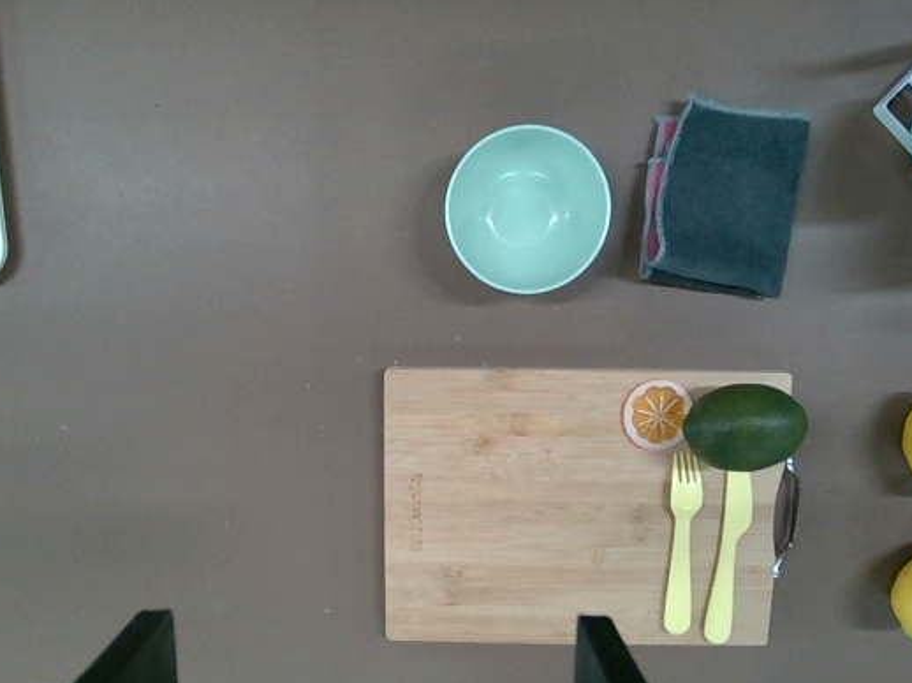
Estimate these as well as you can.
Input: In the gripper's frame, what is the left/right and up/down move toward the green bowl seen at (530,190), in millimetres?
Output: 95 mm right and 166 mm up.
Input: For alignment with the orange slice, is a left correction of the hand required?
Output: No.
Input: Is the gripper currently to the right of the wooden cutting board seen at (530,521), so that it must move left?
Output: No.
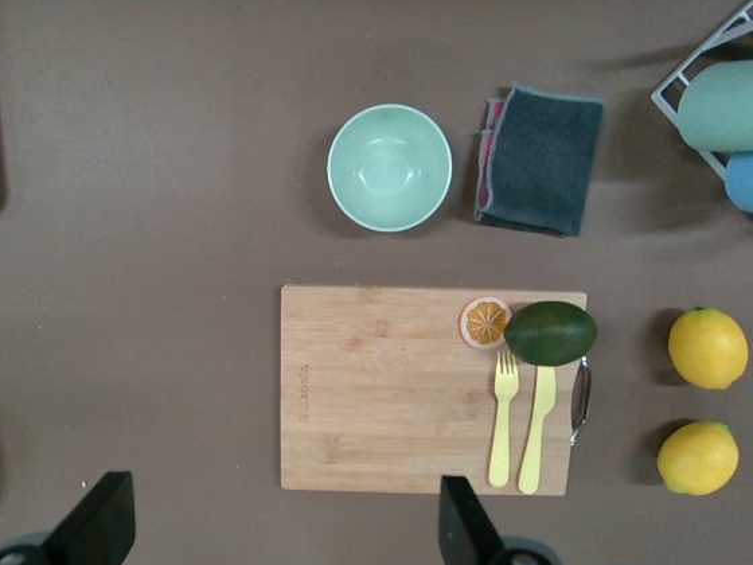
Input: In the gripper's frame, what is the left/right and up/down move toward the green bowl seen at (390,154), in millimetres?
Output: 81 mm right and 164 mm up.
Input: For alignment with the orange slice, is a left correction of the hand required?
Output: No.
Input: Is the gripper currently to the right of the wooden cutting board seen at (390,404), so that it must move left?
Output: No.
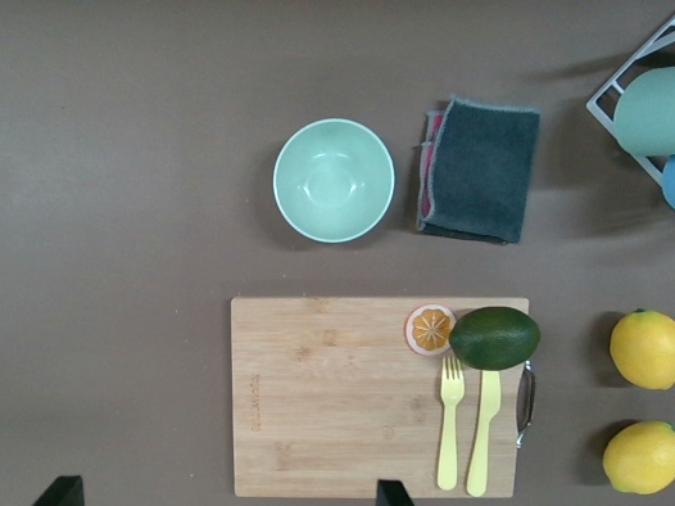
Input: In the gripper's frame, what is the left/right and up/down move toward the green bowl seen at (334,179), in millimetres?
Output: 86 mm right and 156 mm up.
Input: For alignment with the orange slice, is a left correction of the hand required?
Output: No.
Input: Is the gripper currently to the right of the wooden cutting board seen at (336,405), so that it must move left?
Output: No.
